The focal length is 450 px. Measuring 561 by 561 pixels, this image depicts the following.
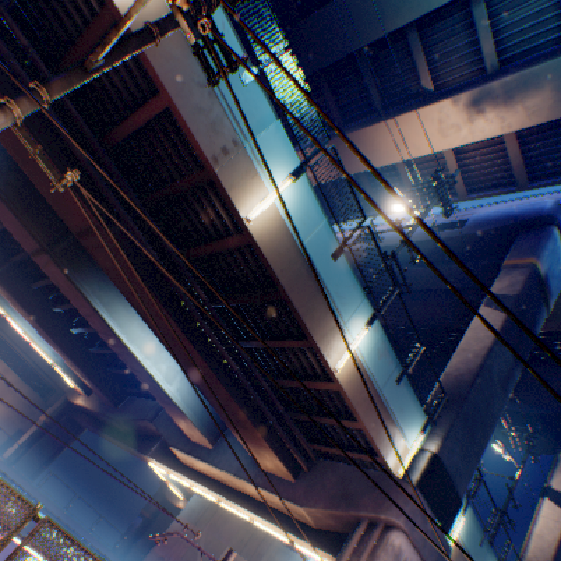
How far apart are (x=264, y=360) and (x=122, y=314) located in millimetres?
6554

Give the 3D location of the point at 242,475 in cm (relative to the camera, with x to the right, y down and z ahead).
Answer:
(-163, 817, 1765)

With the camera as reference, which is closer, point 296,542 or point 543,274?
point 296,542

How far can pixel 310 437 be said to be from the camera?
1678 cm

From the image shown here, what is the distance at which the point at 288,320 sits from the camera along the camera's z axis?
12.9 m

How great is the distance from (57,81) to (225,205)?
21.1ft

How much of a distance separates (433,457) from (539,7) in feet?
55.0

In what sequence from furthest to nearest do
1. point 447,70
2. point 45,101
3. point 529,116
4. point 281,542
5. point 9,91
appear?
point 281,542 > point 447,70 > point 529,116 > point 9,91 > point 45,101

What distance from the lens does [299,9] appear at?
78.1ft

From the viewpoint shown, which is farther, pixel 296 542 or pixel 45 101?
pixel 296 542

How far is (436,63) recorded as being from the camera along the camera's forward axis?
2183 centimetres

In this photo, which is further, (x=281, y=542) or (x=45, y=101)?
(x=281, y=542)

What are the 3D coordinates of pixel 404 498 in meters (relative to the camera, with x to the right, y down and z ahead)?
(3.88, 6.98, 13.80)

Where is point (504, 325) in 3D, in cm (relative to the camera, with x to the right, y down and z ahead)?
(908, 202, 1920)

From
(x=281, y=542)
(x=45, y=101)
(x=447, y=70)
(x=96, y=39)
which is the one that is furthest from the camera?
(x=281, y=542)

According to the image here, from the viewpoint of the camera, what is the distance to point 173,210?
1257 cm

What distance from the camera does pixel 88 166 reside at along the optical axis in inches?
449

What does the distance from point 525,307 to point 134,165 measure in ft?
56.9

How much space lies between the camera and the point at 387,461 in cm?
1438

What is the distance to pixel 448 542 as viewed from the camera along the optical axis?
601 inches

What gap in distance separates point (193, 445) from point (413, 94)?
65.0ft

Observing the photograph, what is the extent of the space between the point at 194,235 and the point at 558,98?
49.1ft

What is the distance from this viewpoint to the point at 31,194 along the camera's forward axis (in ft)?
51.3
